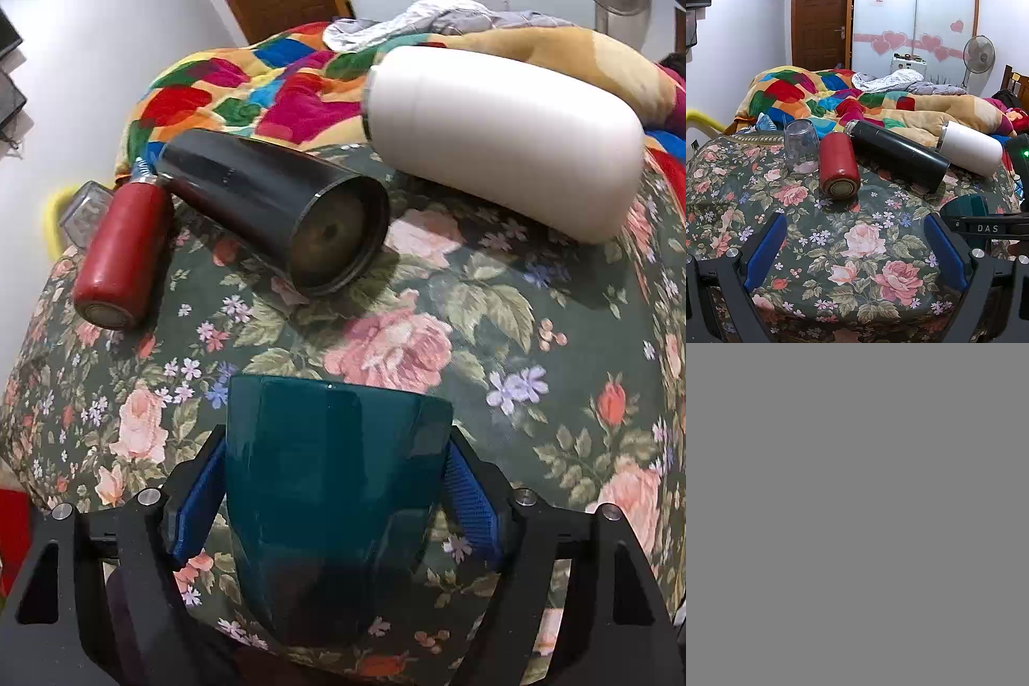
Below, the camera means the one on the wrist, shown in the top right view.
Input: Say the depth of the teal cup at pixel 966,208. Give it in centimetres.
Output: 19.6 centimetres from the camera.
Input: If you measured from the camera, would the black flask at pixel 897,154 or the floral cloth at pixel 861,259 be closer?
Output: Closer: the floral cloth
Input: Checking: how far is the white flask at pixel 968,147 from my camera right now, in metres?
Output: 0.300 metres or so.
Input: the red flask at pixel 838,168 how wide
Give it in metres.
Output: Somewhere near 0.058 metres.
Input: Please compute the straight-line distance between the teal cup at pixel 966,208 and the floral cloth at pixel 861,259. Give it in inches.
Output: approx 5.9 inches
